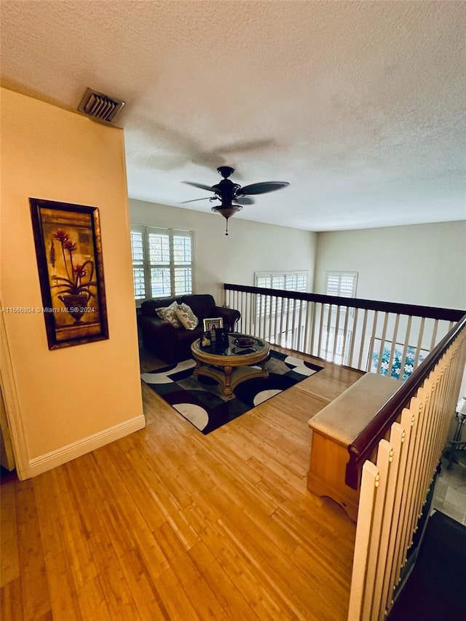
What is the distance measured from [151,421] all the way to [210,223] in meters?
3.97

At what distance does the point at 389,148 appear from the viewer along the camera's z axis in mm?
2180

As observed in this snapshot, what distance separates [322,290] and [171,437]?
7.25 metres

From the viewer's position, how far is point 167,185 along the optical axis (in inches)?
127

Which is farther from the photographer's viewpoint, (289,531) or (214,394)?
(214,394)

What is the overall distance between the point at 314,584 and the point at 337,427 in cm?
73

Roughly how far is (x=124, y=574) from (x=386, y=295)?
741 cm

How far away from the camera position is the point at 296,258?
24.2ft

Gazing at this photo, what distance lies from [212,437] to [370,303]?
2.35 m

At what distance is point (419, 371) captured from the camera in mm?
1071

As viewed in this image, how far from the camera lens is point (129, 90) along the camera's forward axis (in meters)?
1.46

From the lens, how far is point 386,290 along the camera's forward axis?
259 inches

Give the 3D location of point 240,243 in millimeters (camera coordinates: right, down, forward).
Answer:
(181, -1586, 5703)

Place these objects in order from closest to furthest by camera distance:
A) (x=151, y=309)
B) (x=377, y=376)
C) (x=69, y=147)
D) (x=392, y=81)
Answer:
(x=392, y=81), (x=69, y=147), (x=377, y=376), (x=151, y=309)

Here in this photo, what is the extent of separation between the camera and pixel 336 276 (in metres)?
7.68

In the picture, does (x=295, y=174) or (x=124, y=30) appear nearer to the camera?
(x=124, y=30)

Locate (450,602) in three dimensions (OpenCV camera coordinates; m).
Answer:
(1.02, 1.37, 1.13)

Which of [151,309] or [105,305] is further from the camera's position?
[151,309]

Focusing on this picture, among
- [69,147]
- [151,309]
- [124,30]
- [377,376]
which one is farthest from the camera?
[151,309]

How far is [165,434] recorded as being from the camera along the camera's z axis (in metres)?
2.16

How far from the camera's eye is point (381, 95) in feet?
4.88

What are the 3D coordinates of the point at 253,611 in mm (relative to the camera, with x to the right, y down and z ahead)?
(89, 1344, 1074)

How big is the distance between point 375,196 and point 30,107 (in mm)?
4095
